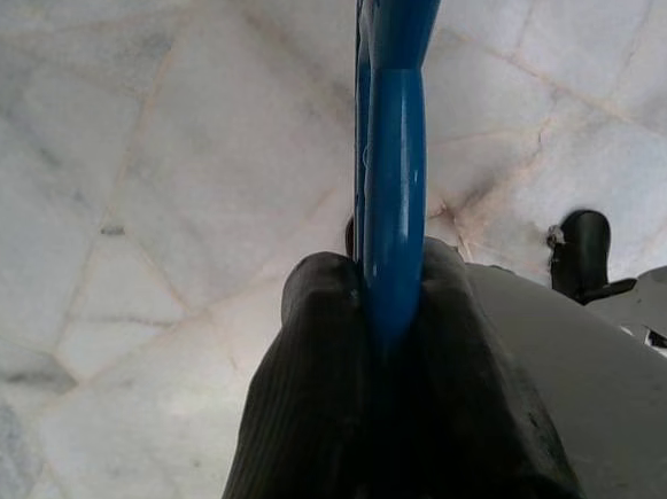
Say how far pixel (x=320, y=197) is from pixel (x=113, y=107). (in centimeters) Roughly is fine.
Around 30cm, point to point.
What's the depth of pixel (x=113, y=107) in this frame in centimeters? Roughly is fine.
The depth is 62cm.
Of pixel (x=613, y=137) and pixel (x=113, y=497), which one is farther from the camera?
The more distant is pixel (x=113, y=497).
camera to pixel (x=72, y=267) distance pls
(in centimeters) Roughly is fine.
It's 65cm away.
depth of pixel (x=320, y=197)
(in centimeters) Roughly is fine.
Close to 63cm.
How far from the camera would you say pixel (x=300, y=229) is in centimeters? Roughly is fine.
Maybe 64cm.
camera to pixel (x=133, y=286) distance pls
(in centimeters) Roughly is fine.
It's about 65cm away.
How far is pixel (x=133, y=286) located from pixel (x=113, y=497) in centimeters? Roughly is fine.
approx 33cm
